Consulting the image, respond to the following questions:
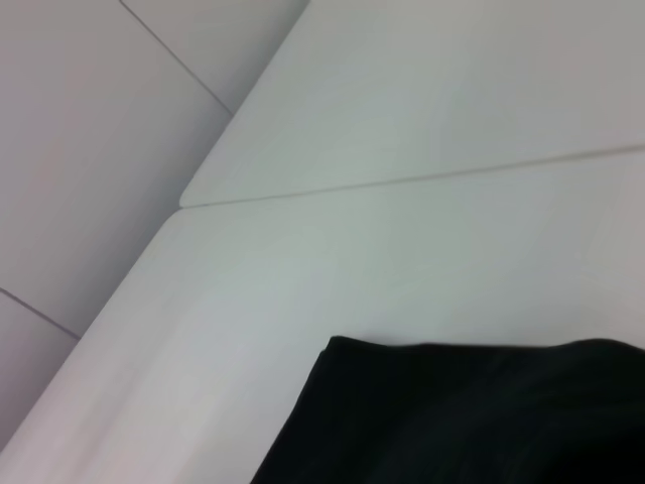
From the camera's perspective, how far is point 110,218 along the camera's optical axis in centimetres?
83.9

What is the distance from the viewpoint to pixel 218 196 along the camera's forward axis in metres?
0.740

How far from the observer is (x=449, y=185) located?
0.458 m

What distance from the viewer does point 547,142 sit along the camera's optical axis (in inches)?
16.43

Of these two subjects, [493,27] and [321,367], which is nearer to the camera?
[321,367]

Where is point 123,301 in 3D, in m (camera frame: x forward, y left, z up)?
(0.725, 0.242, -0.069)

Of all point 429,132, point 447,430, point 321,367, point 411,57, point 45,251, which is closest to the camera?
point 447,430

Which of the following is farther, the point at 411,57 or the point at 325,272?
the point at 411,57

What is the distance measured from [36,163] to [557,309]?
67.4 centimetres

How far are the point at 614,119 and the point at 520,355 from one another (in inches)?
6.80

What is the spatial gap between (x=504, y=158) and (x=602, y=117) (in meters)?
0.067

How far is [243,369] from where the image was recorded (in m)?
0.483

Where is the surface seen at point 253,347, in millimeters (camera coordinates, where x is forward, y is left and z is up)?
(492, 60, -84)

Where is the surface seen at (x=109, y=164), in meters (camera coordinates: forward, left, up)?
(0.831, 0.296, 0.107)

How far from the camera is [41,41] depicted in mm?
765

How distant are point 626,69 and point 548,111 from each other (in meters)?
0.054

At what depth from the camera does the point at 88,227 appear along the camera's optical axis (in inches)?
32.31

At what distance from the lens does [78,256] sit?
0.816 m

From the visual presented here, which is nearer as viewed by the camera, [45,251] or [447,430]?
[447,430]

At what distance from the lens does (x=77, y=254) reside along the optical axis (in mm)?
815

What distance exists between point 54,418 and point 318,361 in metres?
0.370

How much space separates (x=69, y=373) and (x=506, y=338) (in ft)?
1.756

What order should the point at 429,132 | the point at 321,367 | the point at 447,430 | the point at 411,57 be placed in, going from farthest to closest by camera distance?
1. the point at 411,57
2. the point at 429,132
3. the point at 321,367
4. the point at 447,430
